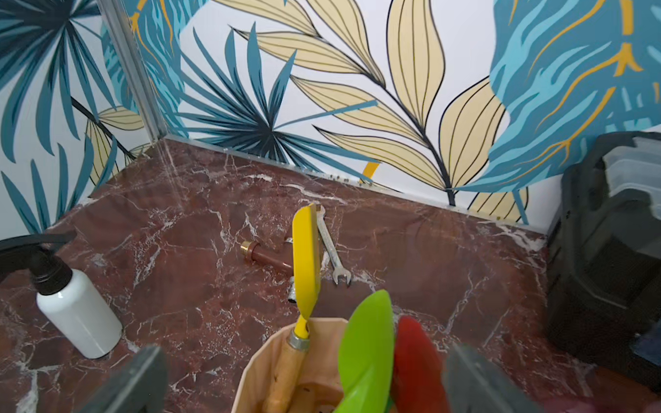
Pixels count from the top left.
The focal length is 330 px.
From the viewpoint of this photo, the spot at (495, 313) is 44 centimeters away.
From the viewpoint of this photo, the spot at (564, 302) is 38 centimeters away.
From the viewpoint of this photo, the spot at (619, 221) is 32 centimeters away.
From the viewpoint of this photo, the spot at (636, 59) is 39 centimeters away.
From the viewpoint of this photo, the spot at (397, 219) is 55 centimeters away.
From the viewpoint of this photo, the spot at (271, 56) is 54 centimeters away.
